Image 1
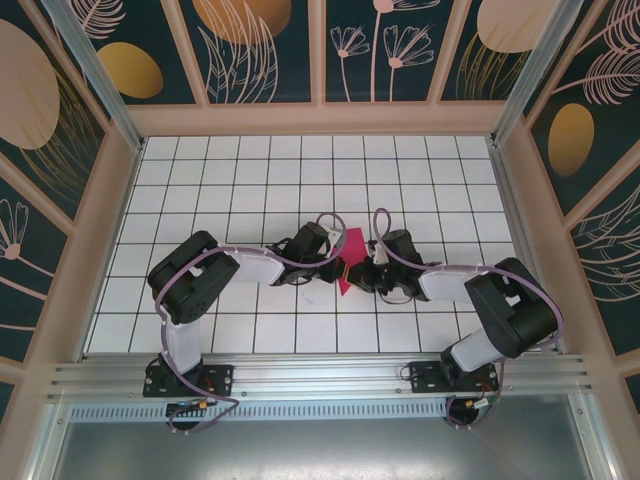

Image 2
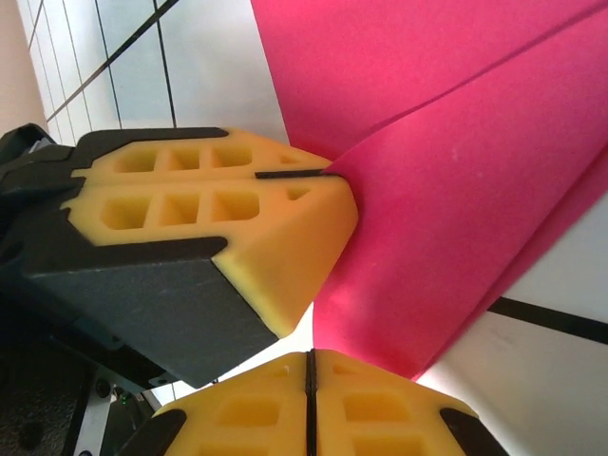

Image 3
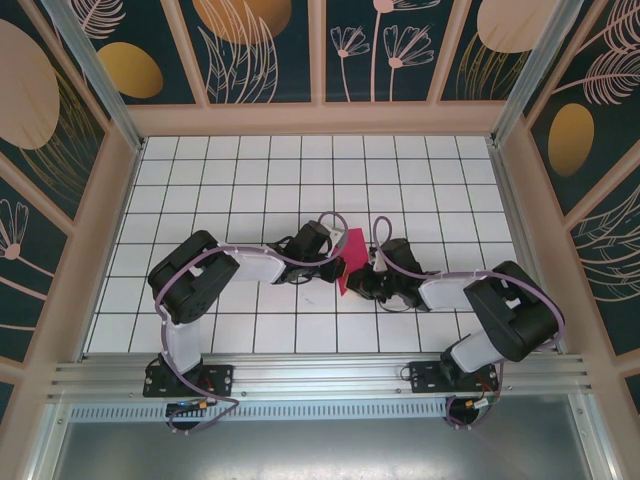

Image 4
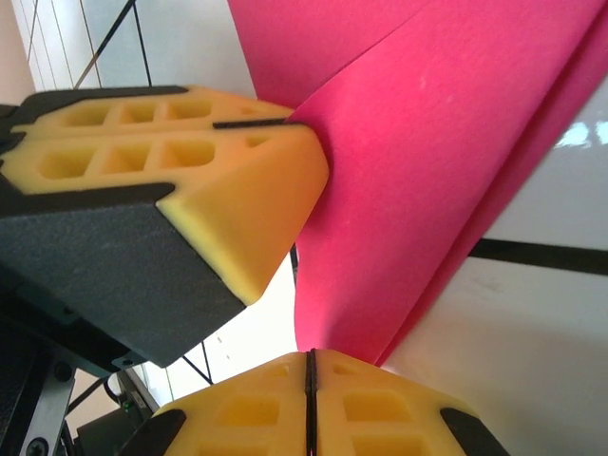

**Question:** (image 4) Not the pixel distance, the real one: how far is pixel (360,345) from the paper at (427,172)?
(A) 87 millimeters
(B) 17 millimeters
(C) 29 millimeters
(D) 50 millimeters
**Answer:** D

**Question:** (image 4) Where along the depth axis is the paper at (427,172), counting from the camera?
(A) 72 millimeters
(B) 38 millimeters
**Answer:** A

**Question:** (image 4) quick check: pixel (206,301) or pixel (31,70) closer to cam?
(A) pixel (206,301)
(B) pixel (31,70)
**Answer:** A

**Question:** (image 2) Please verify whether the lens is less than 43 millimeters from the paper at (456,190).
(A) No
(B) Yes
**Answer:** A

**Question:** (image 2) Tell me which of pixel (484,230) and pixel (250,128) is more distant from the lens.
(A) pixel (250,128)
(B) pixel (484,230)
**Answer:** A

